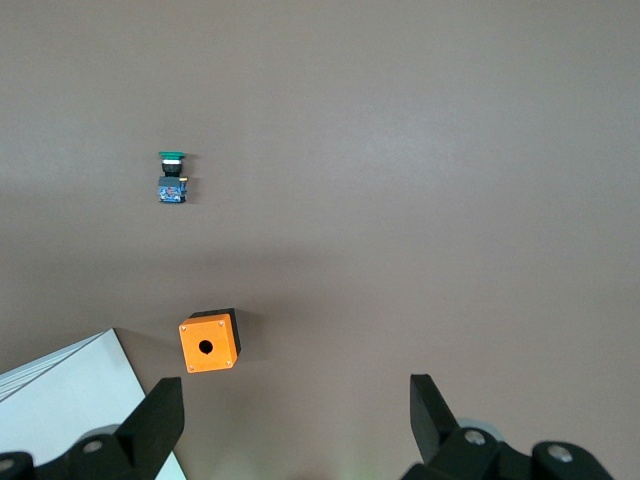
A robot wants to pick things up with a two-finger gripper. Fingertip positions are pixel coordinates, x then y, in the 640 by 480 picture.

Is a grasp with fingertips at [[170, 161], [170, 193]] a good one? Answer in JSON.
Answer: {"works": false, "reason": "too_narrow"}

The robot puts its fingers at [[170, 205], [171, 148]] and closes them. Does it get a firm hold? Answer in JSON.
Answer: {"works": true}

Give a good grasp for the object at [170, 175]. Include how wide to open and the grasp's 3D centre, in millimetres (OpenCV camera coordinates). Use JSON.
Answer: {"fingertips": [[173, 206], [179, 149]], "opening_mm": 90, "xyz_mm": [-230, -101, 610]}

